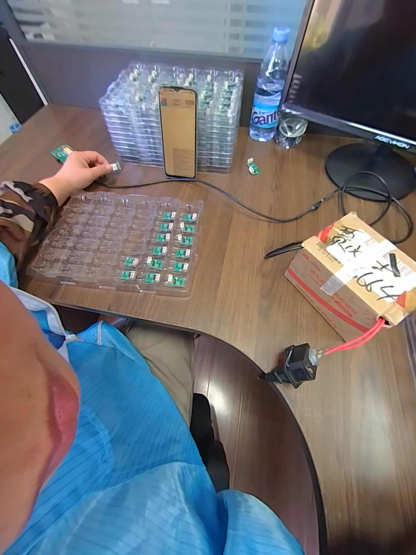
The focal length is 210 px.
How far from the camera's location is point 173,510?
157 mm

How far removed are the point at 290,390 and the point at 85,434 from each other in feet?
0.817

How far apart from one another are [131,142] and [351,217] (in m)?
0.468

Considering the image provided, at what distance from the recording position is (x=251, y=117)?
0.551 meters

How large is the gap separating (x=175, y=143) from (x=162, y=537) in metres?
0.550

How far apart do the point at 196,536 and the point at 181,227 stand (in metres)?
0.391

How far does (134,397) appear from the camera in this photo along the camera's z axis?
0.870ft

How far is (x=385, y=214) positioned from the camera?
439 mm

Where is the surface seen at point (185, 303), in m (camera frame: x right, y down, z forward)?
(-0.037, 0.043, 0.354)

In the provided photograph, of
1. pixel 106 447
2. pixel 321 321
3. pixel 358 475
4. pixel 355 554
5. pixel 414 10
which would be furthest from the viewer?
pixel 414 10

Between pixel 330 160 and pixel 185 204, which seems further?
pixel 330 160

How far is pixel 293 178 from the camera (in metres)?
0.511

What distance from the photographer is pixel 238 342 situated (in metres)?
0.327

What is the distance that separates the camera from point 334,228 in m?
0.308

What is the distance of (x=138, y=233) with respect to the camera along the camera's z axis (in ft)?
1.361

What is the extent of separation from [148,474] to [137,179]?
0.517 metres

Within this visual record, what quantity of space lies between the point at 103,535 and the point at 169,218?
0.409 m

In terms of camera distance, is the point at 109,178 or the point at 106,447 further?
the point at 109,178

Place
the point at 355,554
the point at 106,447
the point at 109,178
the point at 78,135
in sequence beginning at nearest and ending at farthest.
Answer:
the point at 106,447
the point at 355,554
the point at 109,178
the point at 78,135

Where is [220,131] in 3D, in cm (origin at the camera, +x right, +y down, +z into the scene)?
(2.6, -29.8, 43.3)

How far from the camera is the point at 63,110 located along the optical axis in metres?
0.599

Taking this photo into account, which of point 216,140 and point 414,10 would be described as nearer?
point 216,140

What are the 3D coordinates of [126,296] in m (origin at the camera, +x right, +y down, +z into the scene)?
(-0.137, 0.032, 0.360)
